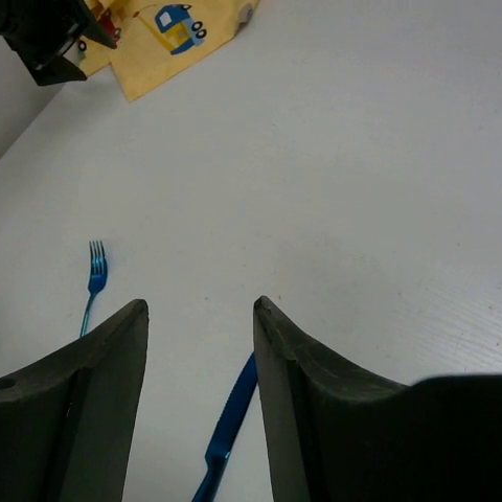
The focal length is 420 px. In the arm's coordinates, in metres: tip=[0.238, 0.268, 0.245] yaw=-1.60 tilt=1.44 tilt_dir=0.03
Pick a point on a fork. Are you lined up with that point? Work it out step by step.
Fork: pixel (97, 251)
Going straight down, the gripper lands at: (310, 414)
Offset right in the image ≈ -0.218 m
Offset up in the image ≈ 0.192 m
Image right, in the arm's axes = (cos(yaw), sin(yaw)) = (cos(-1.60), sin(-1.60)) = (-0.029, -1.000)
Image up, in the arm's axes = (-sin(yaw), cos(yaw)) = (1.000, -0.029)
Move = offset right · image right + offset up · image up = -0.218 · (-0.029, -1.000) + 0.192 · (1.000, -0.029) = (0.198, 0.212) m
New position = tip + move = (0.238, 0.268) + (0.198, 0.212) = (0.436, 0.480) m
Length of the move = √(0.198² + 0.212²) = 0.290 m
Lined up (within 0.02 m)? 0.290 ≥ 0.02, so no
